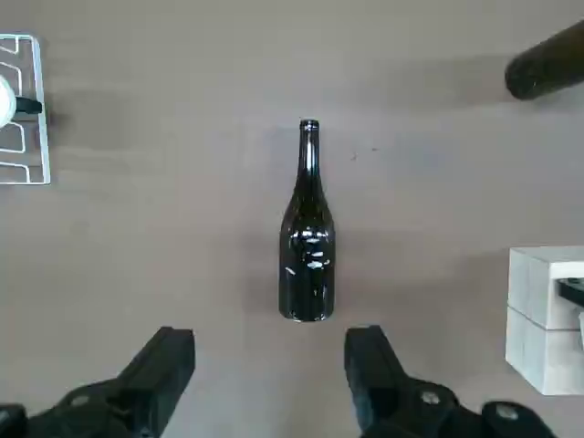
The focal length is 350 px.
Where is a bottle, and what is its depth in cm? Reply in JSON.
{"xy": [307, 233], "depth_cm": 51.4}
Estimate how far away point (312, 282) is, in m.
0.51
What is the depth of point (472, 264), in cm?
58.3
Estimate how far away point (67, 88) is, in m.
0.56
